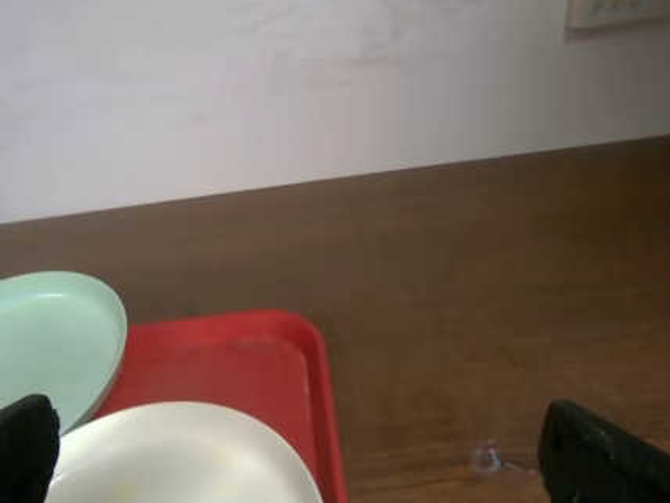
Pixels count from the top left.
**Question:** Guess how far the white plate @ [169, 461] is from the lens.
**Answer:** Around 28.7 centimeters.

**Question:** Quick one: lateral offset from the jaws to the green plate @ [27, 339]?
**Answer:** 20.8 centimeters to the left to line up with the green plate @ [27, 339].

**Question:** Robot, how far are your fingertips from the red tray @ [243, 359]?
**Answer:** About 27.5 centimeters from the red tray @ [243, 359].

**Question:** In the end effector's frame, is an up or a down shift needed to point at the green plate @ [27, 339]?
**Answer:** In the gripper's own frame, the vertical direction toward the green plate @ [27, 339] is down.

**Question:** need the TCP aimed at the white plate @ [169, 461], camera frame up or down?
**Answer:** The gripper should go down.

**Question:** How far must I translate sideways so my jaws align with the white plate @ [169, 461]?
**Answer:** Just about 7.3 centimeters to the left.

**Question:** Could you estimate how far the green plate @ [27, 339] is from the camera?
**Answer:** Its depth is about 38.7 centimeters.

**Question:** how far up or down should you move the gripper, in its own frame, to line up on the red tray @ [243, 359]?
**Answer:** For the arm to point straight at the red tray @ [243, 359], its up/down shift in the tool frame is 15.8 centimeters down.

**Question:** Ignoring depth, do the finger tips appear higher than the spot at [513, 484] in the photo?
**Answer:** Yes.

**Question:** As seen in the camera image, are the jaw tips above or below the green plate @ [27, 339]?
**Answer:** The jaw tips appear below the green plate @ [27, 339] in the camera image.

